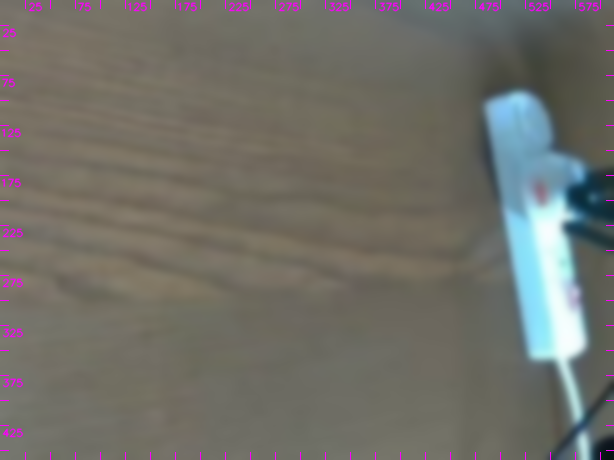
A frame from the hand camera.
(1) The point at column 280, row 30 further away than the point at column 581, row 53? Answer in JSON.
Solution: {"value": false}
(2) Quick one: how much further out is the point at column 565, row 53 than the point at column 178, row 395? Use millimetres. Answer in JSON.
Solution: {"value_mm": 446}
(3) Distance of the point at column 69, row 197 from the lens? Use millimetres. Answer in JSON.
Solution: {"value_mm": 378}
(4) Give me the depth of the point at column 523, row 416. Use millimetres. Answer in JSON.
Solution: {"value_mm": 660}
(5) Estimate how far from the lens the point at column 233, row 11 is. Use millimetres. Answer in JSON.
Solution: {"value_mm": 487}
